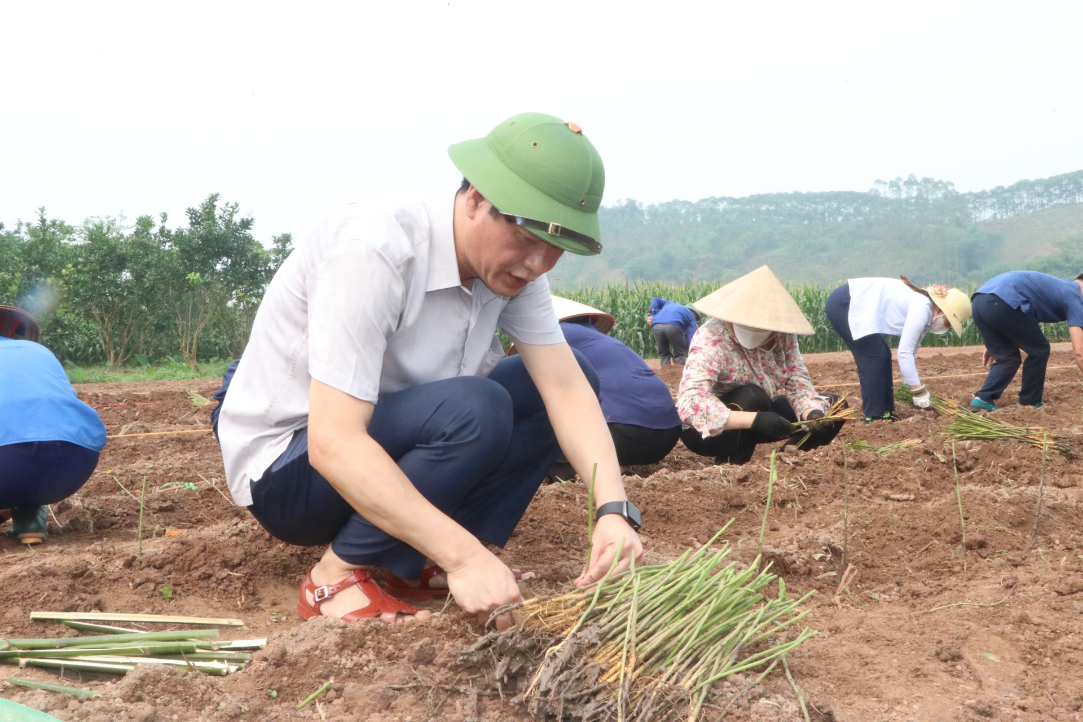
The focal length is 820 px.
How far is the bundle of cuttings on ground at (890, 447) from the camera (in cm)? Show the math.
Endpoints: (848, 446), (922, 444)
Actual size ≈ 36.3 cm
Size in pixels = √((922 - 848)² + (446 - 444)²) = 74 px
Depth = focal length × actual size / size in pixels = 820 × 36.3 / 74 = 402.2 cm
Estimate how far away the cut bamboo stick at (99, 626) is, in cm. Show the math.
Endpoints: (59, 621), (134, 632)
Actual size ≈ 16.3 cm
Size in pixels = √((134 - 59)² + (632 - 621)²) = 76 px
Depth = focal length × actual size / size in pixels = 820 × 16.3 / 76 = 175.9 cm
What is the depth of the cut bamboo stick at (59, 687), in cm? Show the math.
Endpoints: (5, 680), (100, 696)
Actual size ≈ 16.5 cm
Size in pixels = √((100 - 5)² + (696 - 680)²) = 96 px
Depth = focal length × actual size / size in pixels = 820 × 16.5 / 96 = 140.9 cm
